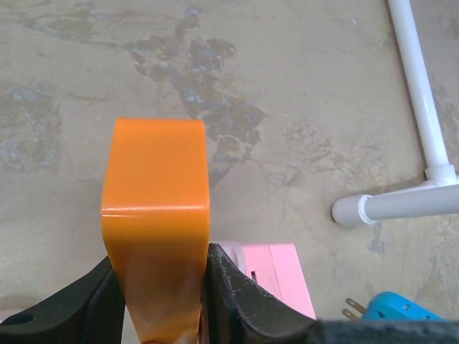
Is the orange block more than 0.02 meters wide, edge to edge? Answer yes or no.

yes

